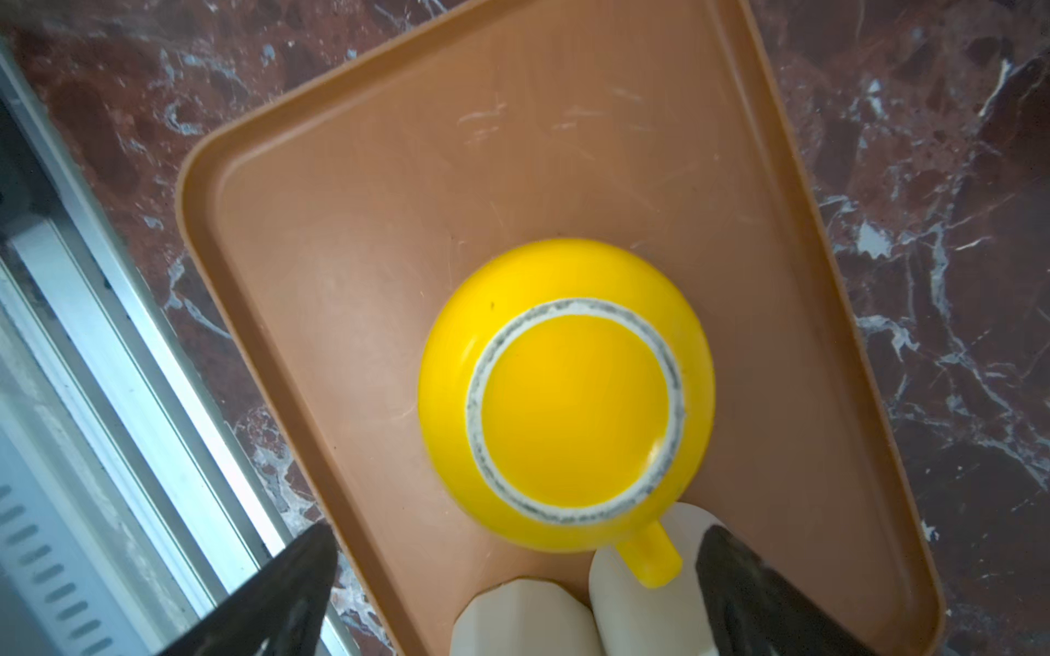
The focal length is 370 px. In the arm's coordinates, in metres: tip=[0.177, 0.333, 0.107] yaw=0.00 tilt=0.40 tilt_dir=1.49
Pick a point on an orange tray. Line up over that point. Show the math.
Orange tray: pixel (340, 169)
Spot straight below the gripper: (501, 421)
Error right in the picture ≈ -0.075 m
Error up in the picture ≈ 0.116 m
Picture right, in the arm's axes = (cos(yaw), sin(yaw)) = (cos(0.00), sin(0.00)) = (1.000, 0.000)
Picture up, in the arm's axes = (-sin(yaw), cos(yaw)) = (0.000, 1.000)
Move = error right * picture right + error up * picture up = -0.075 * (1.000, 0.000) + 0.116 * (0.000, 1.000) = (-0.075, 0.116) m
Goal = tip + move = (0.177, 0.333) + (-0.075, 0.116) = (0.102, 0.449) m
Length of the move = sqrt((-0.075)^2 + 0.116^2) = 0.138 m
Lined up before moving (within 0.02 m)? 0.138 >= 0.02, so no
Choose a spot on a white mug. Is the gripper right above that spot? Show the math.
White mug: pixel (619, 603)
Spot straight below the gripper: (501, 421)
Error right in the picture ≈ 0.051 m
Error up in the picture ≈ -0.066 m
Picture right, in the arm's axes = (cos(yaw), sin(yaw)) = (cos(0.00), sin(0.00)) = (1.000, 0.000)
Picture up, in the arm's axes = (-sin(yaw), cos(yaw)) = (0.000, 1.000)
Move = error right * picture right + error up * picture up = 0.051 * (1.000, 0.000) + (-0.066) * (0.000, 1.000) = (0.051, -0.066) m
Goal = tip + move = (0.177, 0.333) + (0.051, -0.066) = (0.228, 0.267) m
Length of the move = sqrt(0.051^2 + (-0.066)^2) = 0.083 m
Lined up (within 0.02 m)? 0.083 >= 0.02, so no
